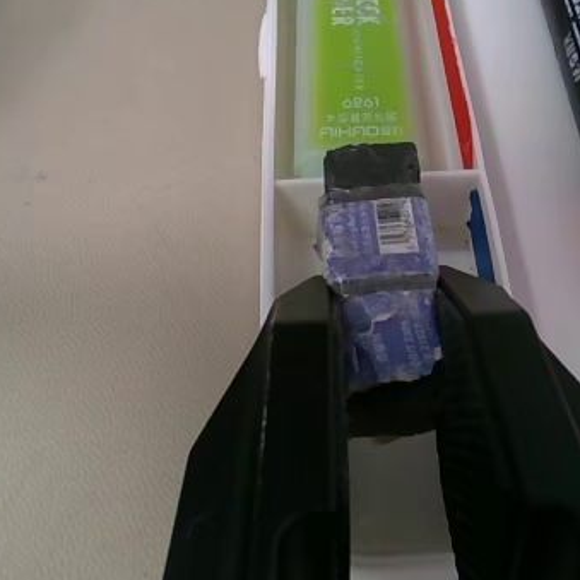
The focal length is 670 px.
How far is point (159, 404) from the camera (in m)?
0.116
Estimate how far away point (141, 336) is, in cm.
12.3
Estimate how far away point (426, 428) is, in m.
0.090
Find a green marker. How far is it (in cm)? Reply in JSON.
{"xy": [353, 65], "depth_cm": 12.9}
